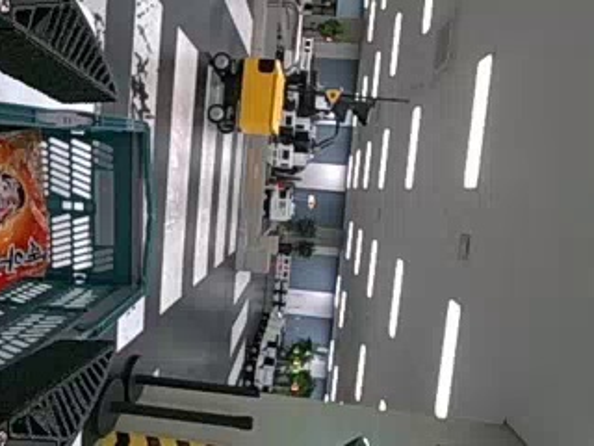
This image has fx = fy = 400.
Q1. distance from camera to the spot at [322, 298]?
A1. 47.8 ft

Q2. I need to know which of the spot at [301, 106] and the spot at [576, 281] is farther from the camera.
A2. The spot at [301, 106]

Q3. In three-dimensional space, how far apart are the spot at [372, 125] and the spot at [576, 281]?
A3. 28.2 ft

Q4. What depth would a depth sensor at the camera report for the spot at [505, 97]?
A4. 11.7 ft

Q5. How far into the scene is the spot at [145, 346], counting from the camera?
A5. 9.6 ft

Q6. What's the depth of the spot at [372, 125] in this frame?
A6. 34.6 ft

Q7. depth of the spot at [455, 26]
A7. 16.7 ft

